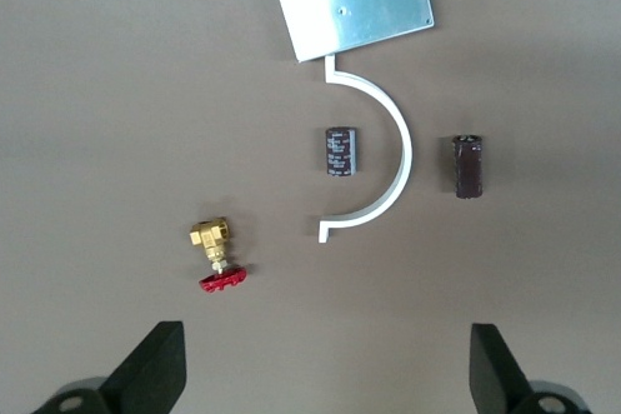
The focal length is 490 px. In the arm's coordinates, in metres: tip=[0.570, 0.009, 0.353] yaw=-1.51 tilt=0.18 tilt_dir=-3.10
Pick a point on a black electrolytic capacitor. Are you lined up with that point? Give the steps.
Black electrolytic capacitor: at (340, 150)
Spot straight below the gripper: (348, 140)
Offset right in the image ≈ -0.009 m
Offset up in the image ≈ -0.009 m
Image right, in the arm's axes = (cos(yaw), sin(yaw)) = (cos(-1.51), sin(-1.51)) = (0.061, -0.998)
Image up, in the arm's axes = (-sin(yaw), cos(yaw)) = (0.998, 0.061)
Move = offset right * image right + offset up * image up = -0.009 * (0.061, -0.998) + (-0.009) * (0.998, 0.061) = (-0.010, 0.008) m
Goal = tip + move = (0.570, 0.009) + (-0.010, 0.008) = (0.560, 0.017) m
Length of the move = sqrt((-0.010)^2 + 0.008^2) = 0.013 m
Lined up (within 0.02 m)? 0.013 < 0.02, so yes
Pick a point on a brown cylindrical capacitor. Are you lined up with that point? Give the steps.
Brown cylindrical capacitor: at (466, 166)
Spot straight below the gripper: (348, 140)
Offset right in the image ≈ 0.119 m
Offset up in the image ≈ -0.029 m
Image right, in the arm's axes = (cos(yaw), sin(yaw)) = (cos(-1.51), sin(-1.51)) = (0.061, -0.998)
Image up, in the arm's axes = (-sin(yaw), cos(yaw)) = (0.998, 0.061)
Move = offset right * image right + offset up * image up = 0.119 * (0.061, -0.998) + (-0.029) * (0.998, 0.061) = (-0.022, -0.121) m
Goal = tip + move = (0.570, 0.009) + (-0.022, -0.121) = (0.548, -0.112) m
Length of the move = sqrt((-0.022)^2 + (-0.121)^2) = 0.123 m
Lined up (within 0.02 m)? 0.123 >= 0.02, so no
